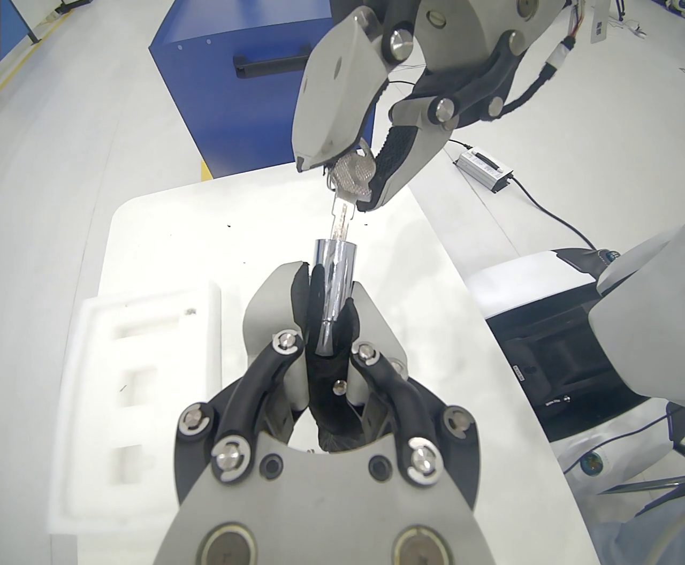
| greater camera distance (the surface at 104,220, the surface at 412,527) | the surface at 104,220 |
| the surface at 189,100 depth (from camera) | 47.5 cm |
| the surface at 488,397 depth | 32.9 cm |
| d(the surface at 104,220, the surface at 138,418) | 148.3 cm |
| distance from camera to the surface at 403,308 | 39.2 cm |
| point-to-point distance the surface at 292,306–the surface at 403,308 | 32.3 cm |
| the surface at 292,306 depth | 9.6 cm |
